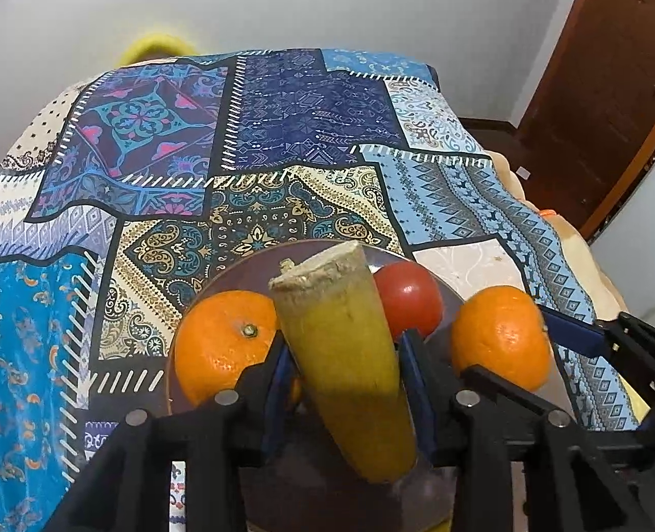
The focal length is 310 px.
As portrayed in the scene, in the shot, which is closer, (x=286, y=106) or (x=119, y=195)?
(x=119, y=195)

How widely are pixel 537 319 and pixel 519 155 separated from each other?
2.030 metres

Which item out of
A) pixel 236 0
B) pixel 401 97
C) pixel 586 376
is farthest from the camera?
pixel 236 0

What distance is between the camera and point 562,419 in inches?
2.26

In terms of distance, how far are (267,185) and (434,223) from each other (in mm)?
155

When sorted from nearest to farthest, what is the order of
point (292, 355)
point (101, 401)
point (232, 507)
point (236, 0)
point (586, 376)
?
point (232, 507) < point (292, 355) < point (101, 401) < point (586, 376) < point (236, 0)

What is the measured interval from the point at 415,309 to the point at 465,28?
162.9cm

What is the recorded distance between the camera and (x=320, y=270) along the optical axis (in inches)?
3.47

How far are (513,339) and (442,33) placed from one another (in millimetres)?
1561

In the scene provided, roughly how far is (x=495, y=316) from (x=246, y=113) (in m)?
0.330

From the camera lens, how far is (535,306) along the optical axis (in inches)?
5.19

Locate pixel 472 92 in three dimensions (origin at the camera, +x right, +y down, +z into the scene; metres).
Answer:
(0.833, -1.014, 1.487)

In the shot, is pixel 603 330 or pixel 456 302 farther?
pixel 456 302

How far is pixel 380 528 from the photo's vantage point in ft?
0.359

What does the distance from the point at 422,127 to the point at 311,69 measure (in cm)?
17.4

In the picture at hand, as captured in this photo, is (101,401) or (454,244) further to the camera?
(454,244)

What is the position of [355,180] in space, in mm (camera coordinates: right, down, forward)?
(25, -79, 284)

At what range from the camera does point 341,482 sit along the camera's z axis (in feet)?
0.433

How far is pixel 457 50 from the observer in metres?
1.213

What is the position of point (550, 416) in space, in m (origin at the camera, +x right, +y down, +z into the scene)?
(0.058, 0.041, 0.060)

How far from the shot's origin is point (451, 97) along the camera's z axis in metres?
1.471

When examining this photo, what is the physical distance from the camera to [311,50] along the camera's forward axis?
398 millimetres

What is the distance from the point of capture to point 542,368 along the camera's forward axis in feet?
0.387
